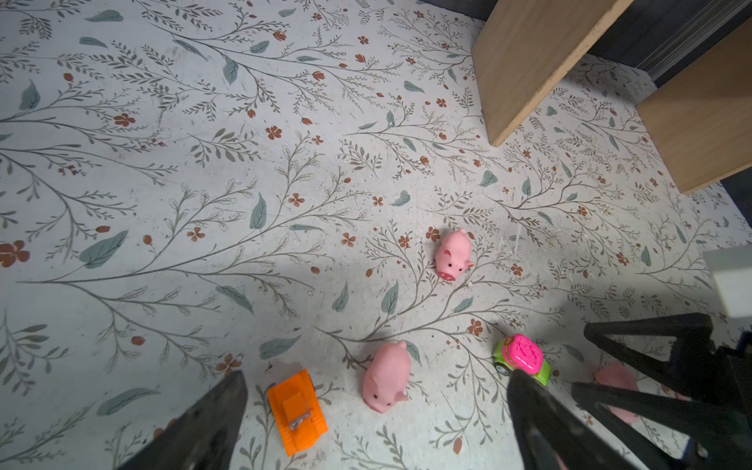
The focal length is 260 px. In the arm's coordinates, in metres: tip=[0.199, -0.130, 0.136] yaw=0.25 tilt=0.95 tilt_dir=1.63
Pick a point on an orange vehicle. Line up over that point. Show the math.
Orange vehicle: at (296, 410)
Spot straight below the gripper: (332, 381)
Error right in the picture ≈ -0.025 m
Error up in the picture ≈ -0.014 m
Picture right, in the arm's axes = (cos(yaw), sin(yaw)) = (cos(0.25), sin(0.25)) = (0.969, 0.247)
Picture up, in the arm's axes = (-sin(yaw), cos(yaw)) = (-0.247, 0.969)
Move = error right × picture right + error up × picture up = -0.025 × (0.969, 0.247) + (-0.014) × (-0.247, 0.969) = (-0.021, -0.020) m
New position = tip + move = (0.199, -0.130) + (-0.021, -0.020) = (0.178, -0.150) m
Length of the move = √((-0.021)² + (-0.020)²) = 0.029 m
Lined up already (within 0.02 m)? 0.029 ≥ 0.02, so no
